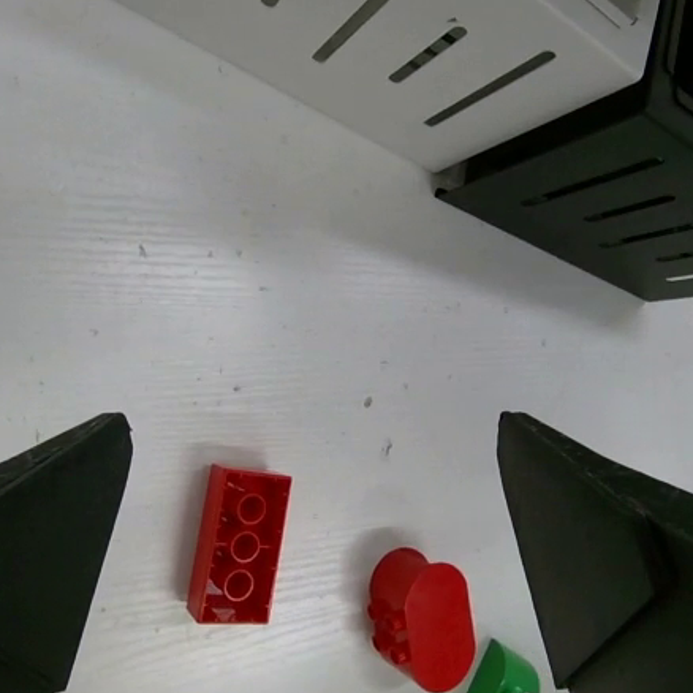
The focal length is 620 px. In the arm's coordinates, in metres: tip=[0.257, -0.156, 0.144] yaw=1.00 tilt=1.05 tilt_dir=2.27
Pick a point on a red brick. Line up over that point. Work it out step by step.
Red brick: pixel (242, 545)
Where the gripper would land: (174, 419)
Error right in the image ≈ 0.026 m
Error up in the image ≈ -0.053 m
Image right, in the arm's axes = (cos(yaw), sin(yaw)) = (cos(1.00), sin(1.00)) = (0.540, 0.841)
Image up, in the arm's axes = (-sin(yaw), cos(yaw)) = (-0.841, 0.540)
Move = error right * image right + error up * image up = 0.026 * (0.540, 0.841) + (-0.053) * (-0.841, 0.540) = (0.059, -0.007) m
Target = tip + move = (0.257, -0.156) + (0.059, -0.007) = (0.316, -0.163) m
Length of the move = sqrt(0.059^2 + (-0.007)^2) = 0.059 m
Already lined up (within 0.02 m)? 0.059 >= 0.02, so no
